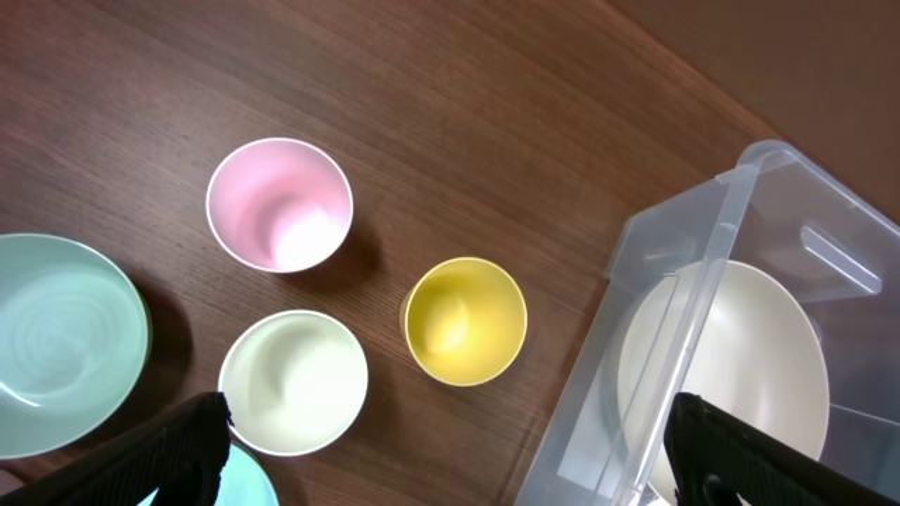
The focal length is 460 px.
Prompt: When adding a border on one side to centre the pink cup, which side gets the border, left or right?
Response: left

Prompt: With col = 1 - int(2 * x / width), which index would the pink cup get, column 0 or column 1?
Response: column 1

